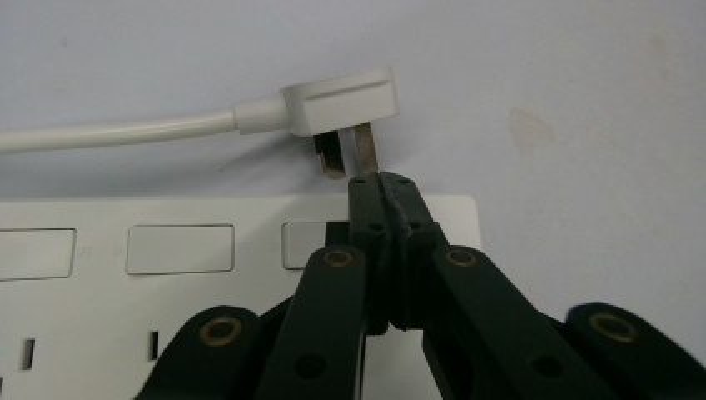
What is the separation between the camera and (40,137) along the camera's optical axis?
4.42 inches

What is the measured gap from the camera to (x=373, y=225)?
82mm

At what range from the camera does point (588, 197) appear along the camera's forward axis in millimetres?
152

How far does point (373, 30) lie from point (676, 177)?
0.148 m

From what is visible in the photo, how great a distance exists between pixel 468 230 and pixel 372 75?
57 millimetres

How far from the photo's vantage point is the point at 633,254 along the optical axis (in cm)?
14.9

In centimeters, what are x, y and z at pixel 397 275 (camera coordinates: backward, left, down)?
(-8.1, -1.0, 1.7)

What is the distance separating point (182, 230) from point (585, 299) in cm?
15.0

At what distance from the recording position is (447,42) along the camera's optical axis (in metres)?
0.158

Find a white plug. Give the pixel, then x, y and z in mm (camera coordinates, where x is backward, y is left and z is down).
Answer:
(342,100), at (-111, 3, -30)

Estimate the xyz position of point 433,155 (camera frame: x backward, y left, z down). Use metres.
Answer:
(-0.147, -0.033, -0.018)

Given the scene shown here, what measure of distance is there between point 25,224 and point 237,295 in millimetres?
63

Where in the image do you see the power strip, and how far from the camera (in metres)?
[167,275], 0.102 metres

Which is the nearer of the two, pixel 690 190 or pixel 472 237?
pixel 472 237

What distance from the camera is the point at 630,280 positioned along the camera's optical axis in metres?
0.146

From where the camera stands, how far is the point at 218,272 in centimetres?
10.4

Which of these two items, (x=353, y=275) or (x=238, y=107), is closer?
(x=353, y=275)

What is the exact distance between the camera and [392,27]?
157mm

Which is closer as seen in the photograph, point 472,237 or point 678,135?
point 472,237
